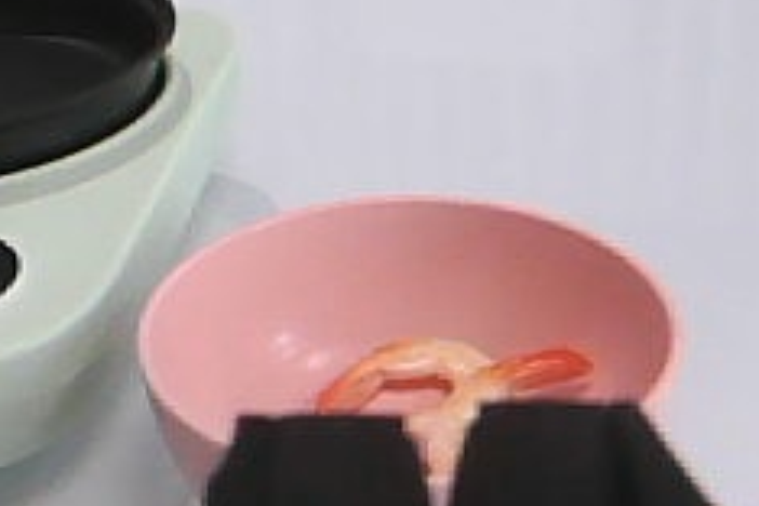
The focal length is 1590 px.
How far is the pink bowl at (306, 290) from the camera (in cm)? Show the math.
Real span ≈ 13.2 cm
Edges: (145, 368), (646, 274)
Apparent span = √((646 - 145)² + (368 - 274)²) = 510 px
Distance = focal length · real span / apparent span = 1590 · 13.2 / 510 = 41.2 cm
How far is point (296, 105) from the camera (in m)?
0.67
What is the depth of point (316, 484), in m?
0.10
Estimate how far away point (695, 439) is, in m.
0.45
